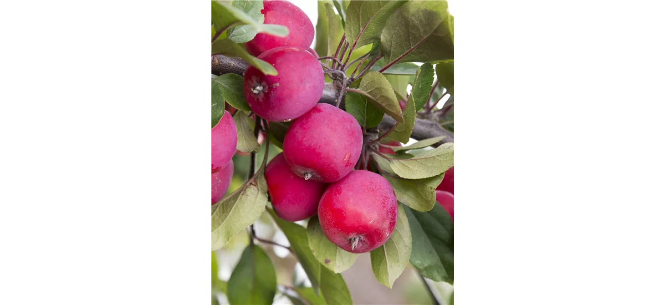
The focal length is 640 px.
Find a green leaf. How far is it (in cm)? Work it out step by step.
Position in the image: (300, 249)
Endpoints: (270, 209), (319, 294)
Size in the image = sqrt((319 - 270)^2 + (294 - 209)^2) = 98 px
Physical size ≈ 5.5 cm
Distance from the camera = focal length * physical size / size in the image = 640 * 5.5 / 98 = 35.9 cm
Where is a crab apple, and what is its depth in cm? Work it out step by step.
Position in the image: (358, 212)
Endpoints: (339, 247), (378, 174)
Size in the image = sqrt((378 - 339)^2 + (247 - 174)^2) = 83 px
Physical size ≈ 3.6 cm
Distance from the camera = focal length * physical size / size in the image = 640 * 3.6 / 83 = 27.8 cm
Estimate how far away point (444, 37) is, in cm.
28.5
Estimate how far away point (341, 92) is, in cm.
29.3
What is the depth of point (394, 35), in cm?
29.6
